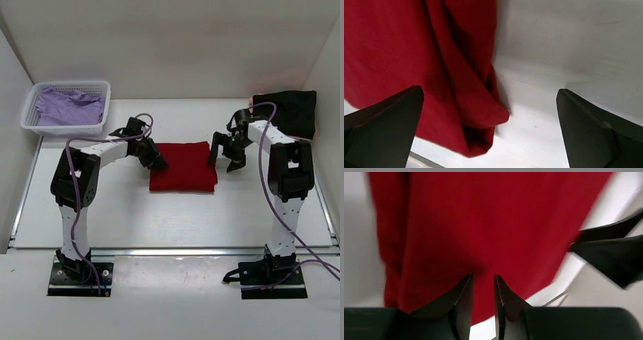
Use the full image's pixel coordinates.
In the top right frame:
- How far does the red t-shirt at (396, 10) lie from the point of view of this shot? Reply in plain English.
- The range from the camera to the red t-shirt at (396, 10) is 0.141 meters.
- Is the target, the red t-shirt at (396, 10), left or right of where the fingers are? Reply in plain English.
- In this image, the red t-shirt at (396, 10) sits on the gripper's left.
